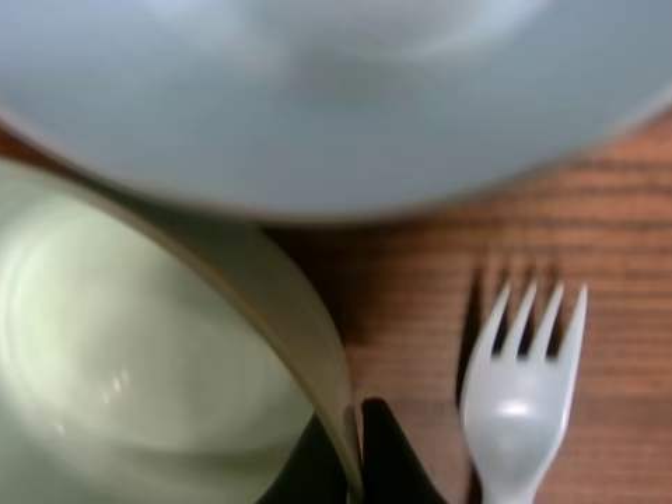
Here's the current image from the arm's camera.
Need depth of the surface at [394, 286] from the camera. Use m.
0.10 metres
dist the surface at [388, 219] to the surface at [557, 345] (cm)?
5 centimetres
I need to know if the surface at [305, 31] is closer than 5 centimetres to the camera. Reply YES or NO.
NO
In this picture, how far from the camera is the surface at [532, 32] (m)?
0.08 metres
